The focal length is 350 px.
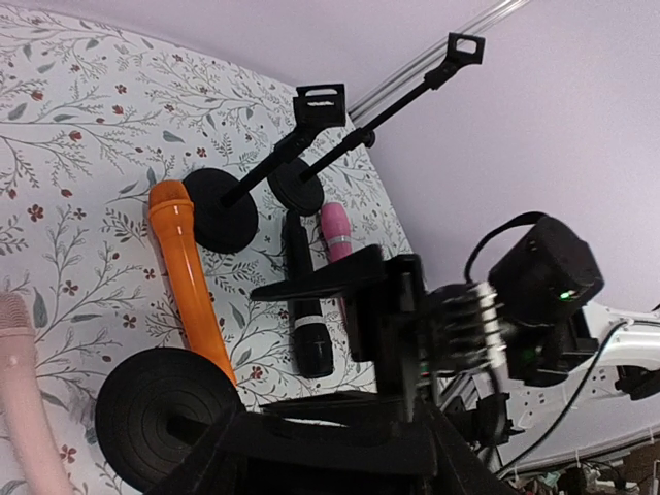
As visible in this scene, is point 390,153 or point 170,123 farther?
point 390,153

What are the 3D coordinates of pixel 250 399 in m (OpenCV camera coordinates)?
(-0.080, 0.163, 0.335)

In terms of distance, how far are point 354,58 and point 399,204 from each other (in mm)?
370

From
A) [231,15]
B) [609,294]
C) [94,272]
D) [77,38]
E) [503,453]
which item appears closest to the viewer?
[94,272]

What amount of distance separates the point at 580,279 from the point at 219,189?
37.8 cm

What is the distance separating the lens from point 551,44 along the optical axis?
602 mm

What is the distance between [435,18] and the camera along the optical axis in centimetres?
65.6

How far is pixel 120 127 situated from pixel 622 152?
878mm

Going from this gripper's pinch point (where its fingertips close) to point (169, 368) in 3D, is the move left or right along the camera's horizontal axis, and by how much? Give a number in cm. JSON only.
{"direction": "left", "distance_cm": 11.0}

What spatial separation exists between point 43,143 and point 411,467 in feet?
1.307

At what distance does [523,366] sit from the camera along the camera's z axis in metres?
0.252

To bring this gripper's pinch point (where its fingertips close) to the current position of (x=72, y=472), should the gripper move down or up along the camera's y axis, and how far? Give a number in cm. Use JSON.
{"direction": "down", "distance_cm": 12.5}

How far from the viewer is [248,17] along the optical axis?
51.6cm

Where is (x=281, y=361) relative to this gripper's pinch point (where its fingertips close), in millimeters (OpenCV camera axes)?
(-53, 86, 296)

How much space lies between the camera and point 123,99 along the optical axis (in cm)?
36.9

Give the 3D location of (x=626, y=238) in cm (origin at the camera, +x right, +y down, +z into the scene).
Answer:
(61.4, -0.8, 53.9)

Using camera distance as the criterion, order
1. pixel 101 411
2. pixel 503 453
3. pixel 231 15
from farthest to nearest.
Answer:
1. pixel 503 453
2. pixel 231 15
3. pixel 101 411

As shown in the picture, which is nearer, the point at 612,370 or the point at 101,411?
the point at 101,411

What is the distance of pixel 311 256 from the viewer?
51.4 cm

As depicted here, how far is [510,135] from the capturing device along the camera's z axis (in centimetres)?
68.5

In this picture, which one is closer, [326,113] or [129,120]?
[326,113]

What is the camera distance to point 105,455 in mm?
168

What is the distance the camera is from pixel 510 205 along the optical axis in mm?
695

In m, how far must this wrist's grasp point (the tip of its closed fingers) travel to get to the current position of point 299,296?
0.112

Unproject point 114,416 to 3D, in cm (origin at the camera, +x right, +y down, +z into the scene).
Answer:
(-13.6, 11.2, 17.9)

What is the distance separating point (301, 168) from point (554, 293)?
44.2cm

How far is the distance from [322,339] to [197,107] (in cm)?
36.6
